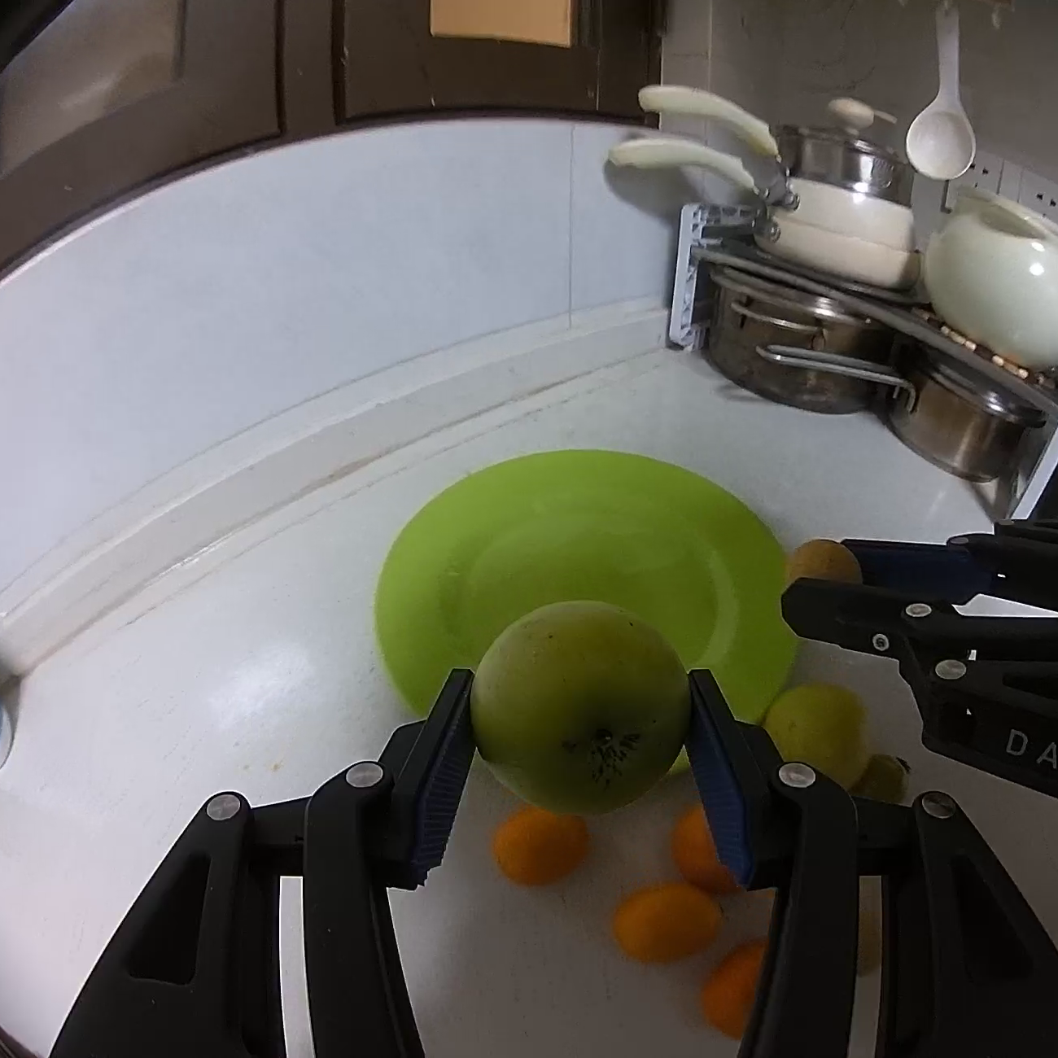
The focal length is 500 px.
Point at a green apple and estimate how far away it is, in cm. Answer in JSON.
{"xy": [580, 706], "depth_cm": 9.0}
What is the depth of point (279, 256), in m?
0.234
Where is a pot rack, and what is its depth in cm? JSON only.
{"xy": [900, 316], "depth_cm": 31.2}
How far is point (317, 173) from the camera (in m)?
0.214
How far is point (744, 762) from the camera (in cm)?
7.9
